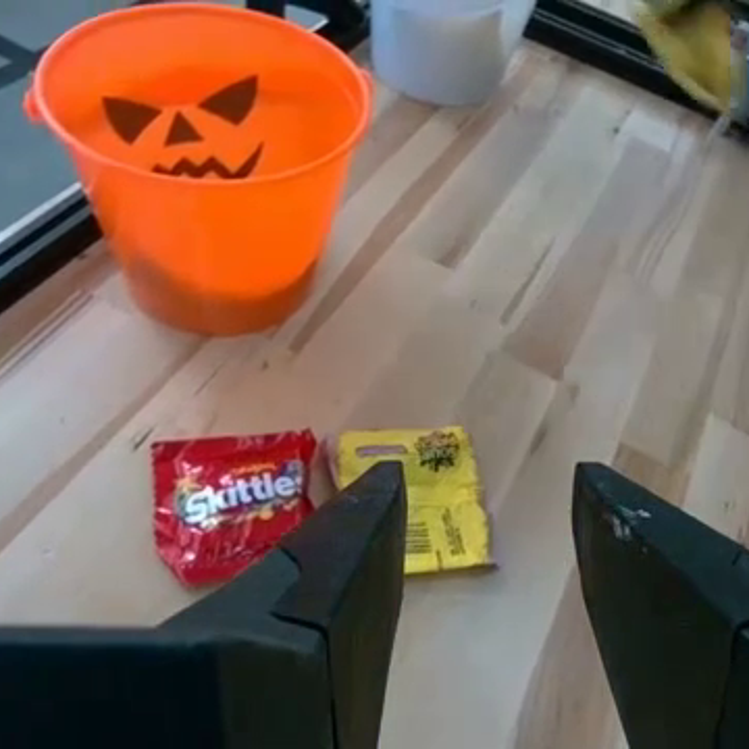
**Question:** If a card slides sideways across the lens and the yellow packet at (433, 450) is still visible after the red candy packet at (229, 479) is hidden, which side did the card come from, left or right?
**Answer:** left

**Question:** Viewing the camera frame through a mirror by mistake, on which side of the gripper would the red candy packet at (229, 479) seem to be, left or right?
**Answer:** right

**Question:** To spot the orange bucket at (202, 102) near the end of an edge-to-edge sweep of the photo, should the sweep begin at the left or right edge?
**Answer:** right

